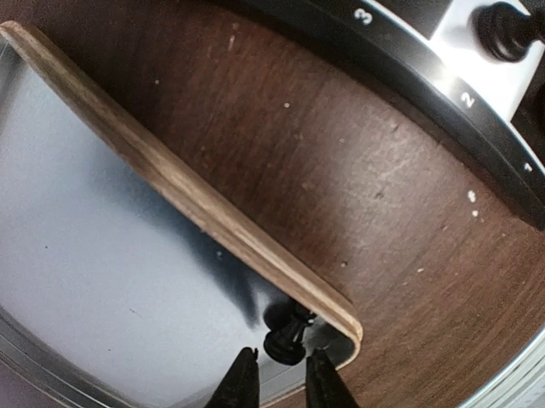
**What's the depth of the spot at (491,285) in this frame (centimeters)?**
Around 9.9 centimeters

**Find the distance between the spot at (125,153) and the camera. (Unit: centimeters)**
Around 6.5 centimeters

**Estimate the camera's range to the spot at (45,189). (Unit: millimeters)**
Around 78 millimeters

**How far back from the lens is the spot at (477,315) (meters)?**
Around 0.106 meters

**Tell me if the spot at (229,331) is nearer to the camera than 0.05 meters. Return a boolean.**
False

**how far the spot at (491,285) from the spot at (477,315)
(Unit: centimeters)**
Around 1.8 centimeters

